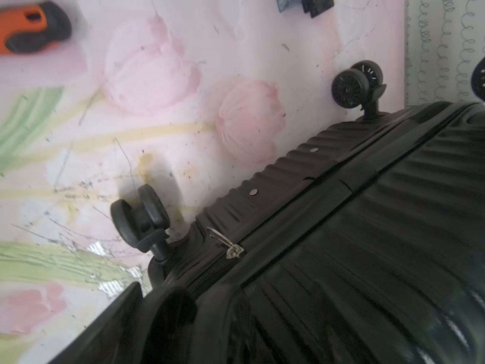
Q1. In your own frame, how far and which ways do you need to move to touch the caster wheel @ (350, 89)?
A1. 180 mm to the right; 61 mm up; 261 mm forward.

